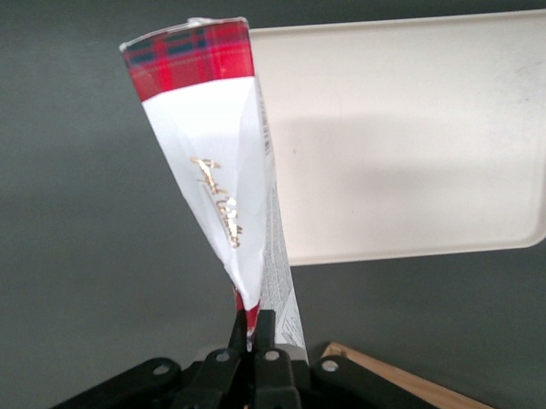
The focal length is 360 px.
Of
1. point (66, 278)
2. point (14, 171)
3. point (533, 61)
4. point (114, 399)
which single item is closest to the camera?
point (114, 399)

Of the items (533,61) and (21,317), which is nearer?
(533,61)

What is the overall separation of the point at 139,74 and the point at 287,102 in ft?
0.92

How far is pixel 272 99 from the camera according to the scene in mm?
394

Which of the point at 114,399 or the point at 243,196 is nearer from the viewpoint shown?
the point at 114,399

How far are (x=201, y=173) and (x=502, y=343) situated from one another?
522 millimetres

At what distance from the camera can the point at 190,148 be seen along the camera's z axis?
0.439ft

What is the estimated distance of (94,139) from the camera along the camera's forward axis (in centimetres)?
40.6

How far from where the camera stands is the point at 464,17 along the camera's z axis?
14.73 inches

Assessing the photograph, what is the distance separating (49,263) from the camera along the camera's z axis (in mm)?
443

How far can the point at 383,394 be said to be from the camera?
93 mm

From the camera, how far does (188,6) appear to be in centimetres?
37.4

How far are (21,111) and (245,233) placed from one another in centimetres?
39.0

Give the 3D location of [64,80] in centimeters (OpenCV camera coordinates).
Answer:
(-22.6, -13.5, 39.1)

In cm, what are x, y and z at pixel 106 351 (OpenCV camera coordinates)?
(-22.4, 19.8, 47.5)

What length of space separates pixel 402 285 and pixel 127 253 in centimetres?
34.9

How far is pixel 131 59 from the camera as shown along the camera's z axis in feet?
0.43

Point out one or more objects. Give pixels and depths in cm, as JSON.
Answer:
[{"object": "tray", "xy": [414, 144], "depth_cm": 40.7}, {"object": "red cookie box", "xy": [213, 172], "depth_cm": 13.5}]
